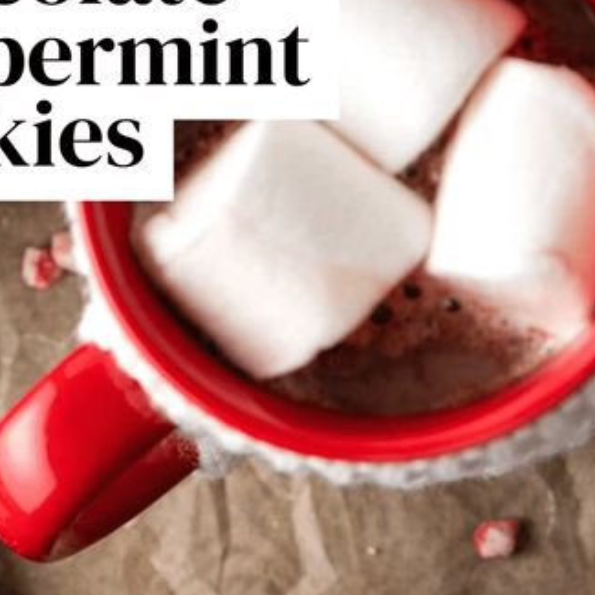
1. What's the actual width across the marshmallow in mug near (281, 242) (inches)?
1.3 in.
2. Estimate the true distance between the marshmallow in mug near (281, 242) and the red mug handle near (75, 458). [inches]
1.7 in.
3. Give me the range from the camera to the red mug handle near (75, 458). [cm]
40.1 cm.
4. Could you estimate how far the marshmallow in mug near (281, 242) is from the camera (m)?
0.387 m.
